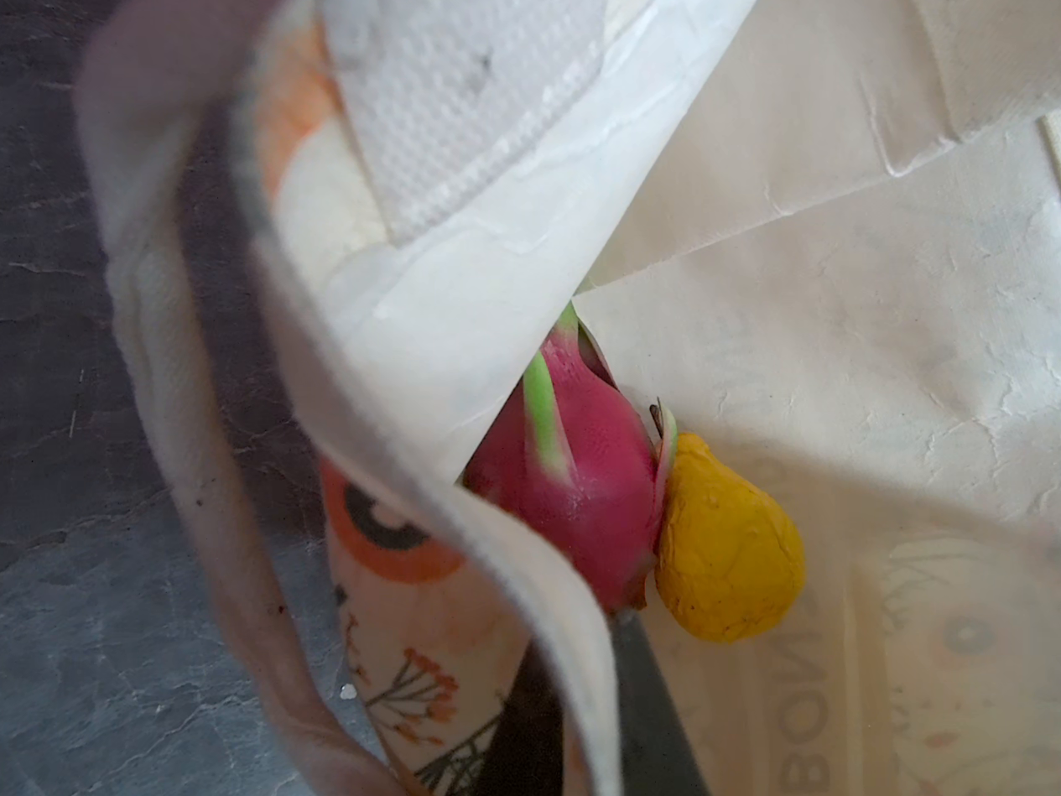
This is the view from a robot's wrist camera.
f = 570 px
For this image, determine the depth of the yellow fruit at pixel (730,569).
23.2 cm

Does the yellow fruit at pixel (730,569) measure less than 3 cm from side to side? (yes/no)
no

